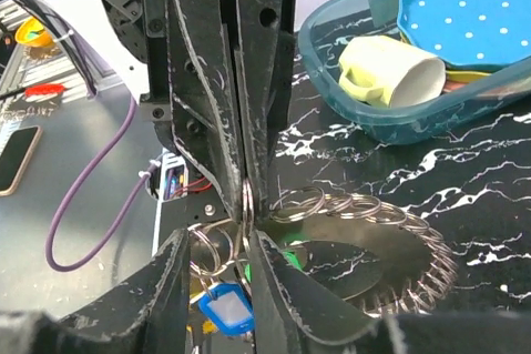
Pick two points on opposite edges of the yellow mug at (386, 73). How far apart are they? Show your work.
Real size ~ 12.6 cm
Opposite edges: (339, 57), (440, 91)
Apparent size = sqrt((440 - 339)**2 + (91 - 57)**2) = 107 px
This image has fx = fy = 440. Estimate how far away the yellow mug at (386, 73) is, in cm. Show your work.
Distance = focal length * real size / apparent size = 440 * 12.6 / 107 = 51.8 cm
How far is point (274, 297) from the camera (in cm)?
8.7
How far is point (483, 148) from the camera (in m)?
0.475
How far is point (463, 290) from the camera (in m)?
0.400
